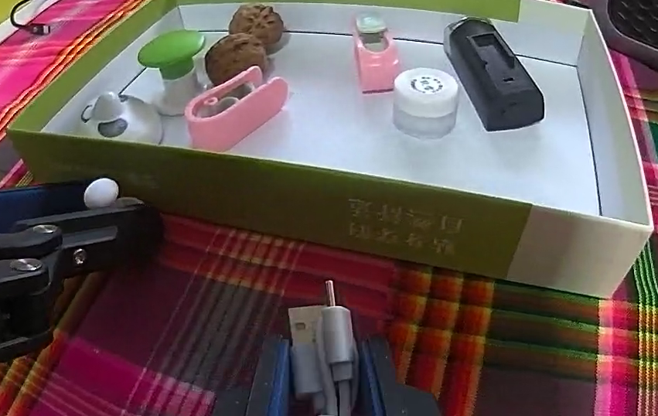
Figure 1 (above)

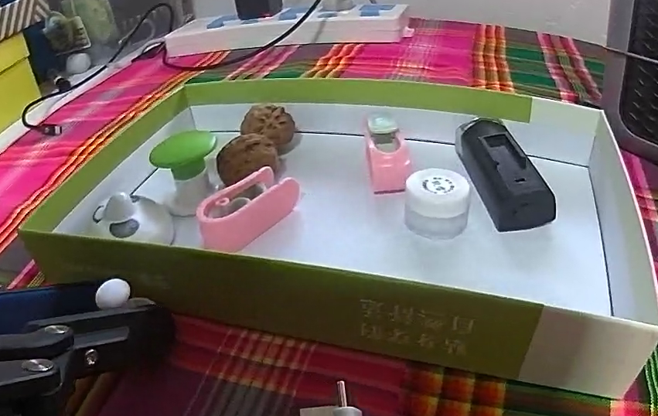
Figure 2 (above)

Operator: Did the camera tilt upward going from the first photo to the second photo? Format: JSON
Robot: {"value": "yes"}
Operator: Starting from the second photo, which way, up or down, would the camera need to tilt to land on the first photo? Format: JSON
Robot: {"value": "down"}
